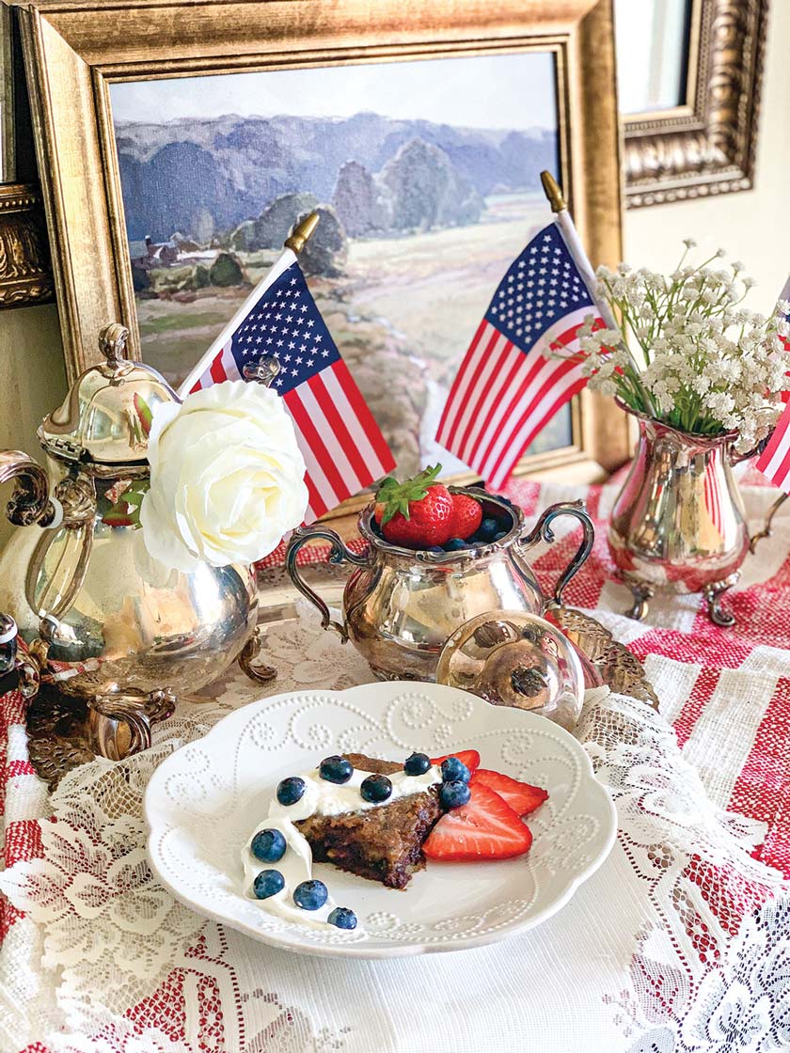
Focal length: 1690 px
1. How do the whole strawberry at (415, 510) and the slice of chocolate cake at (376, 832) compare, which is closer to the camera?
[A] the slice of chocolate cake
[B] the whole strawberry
A
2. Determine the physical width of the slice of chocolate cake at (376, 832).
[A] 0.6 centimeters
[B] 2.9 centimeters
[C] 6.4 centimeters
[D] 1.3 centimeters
C
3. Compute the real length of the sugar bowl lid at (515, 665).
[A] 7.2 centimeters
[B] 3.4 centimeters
A
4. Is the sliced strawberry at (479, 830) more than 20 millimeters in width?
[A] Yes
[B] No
A
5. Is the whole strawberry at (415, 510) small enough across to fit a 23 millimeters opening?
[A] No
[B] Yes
A
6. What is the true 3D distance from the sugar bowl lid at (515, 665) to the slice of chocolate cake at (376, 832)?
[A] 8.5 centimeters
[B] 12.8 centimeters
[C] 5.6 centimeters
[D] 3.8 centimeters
B
